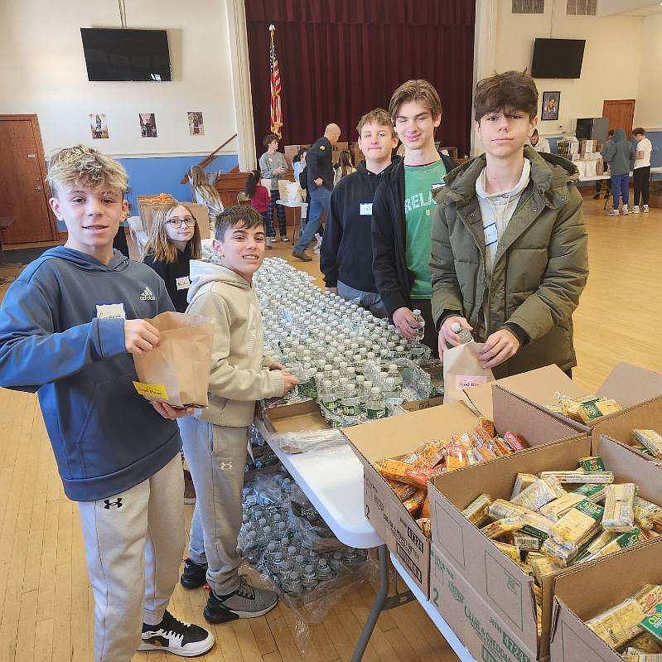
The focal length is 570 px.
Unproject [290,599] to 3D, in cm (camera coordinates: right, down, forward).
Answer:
(-15, 102, 215)

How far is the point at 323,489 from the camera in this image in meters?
1.42

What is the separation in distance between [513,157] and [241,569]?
73.6 inches

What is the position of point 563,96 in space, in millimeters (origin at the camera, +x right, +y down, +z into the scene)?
(5667, -5707, 13773)

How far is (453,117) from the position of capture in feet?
44.2

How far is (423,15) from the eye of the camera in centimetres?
1254

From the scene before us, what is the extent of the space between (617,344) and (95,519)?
4.33 m

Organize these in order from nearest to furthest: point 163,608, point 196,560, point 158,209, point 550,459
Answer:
1. point 550,459
2. point 163,608
3. point 196,560
4. point 158,209

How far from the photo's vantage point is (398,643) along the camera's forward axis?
1.97 meters

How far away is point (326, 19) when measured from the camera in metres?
11.9

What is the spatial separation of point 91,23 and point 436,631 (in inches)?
451

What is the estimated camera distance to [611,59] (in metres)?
14.1

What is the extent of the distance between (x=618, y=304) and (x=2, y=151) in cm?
1045

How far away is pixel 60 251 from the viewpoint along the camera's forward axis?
1415mm

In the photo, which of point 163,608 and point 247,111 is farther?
point 247,111

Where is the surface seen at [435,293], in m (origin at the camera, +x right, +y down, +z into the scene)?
(0.38, -0.13, 2.04)

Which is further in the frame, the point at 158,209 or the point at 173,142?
the point at 173,142

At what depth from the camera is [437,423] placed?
140 centimetres

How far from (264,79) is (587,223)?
277 inches

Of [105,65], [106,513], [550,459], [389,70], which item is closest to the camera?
[550,459]

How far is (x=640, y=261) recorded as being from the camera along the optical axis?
7.32 meters

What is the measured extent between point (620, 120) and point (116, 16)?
1220cm

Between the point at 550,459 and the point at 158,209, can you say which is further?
the point at 158,209
